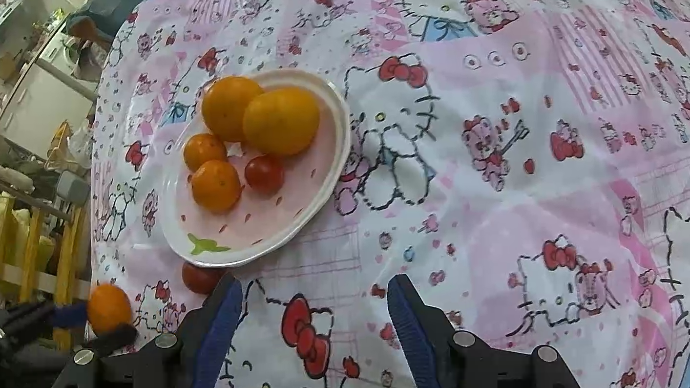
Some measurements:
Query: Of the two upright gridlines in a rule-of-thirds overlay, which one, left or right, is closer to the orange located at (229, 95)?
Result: left
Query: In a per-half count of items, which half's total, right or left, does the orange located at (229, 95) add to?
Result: left
